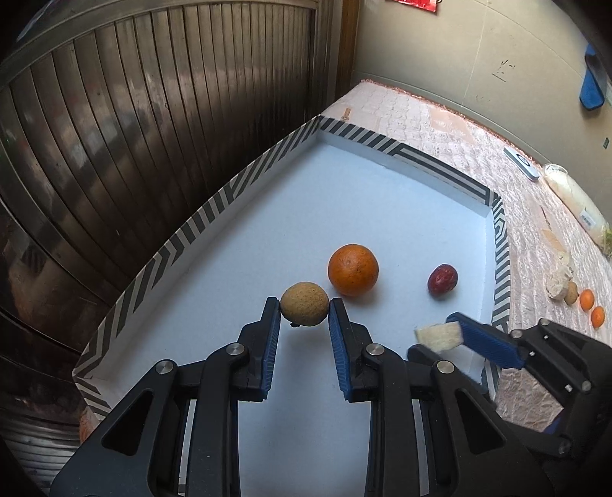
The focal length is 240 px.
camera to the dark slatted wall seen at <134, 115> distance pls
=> approximately 16 centimeters
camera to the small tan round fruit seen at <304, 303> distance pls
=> approximately 11 centimeters
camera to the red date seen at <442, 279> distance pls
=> approximately 15 centimeters
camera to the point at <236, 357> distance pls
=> approximately 7 centimeters
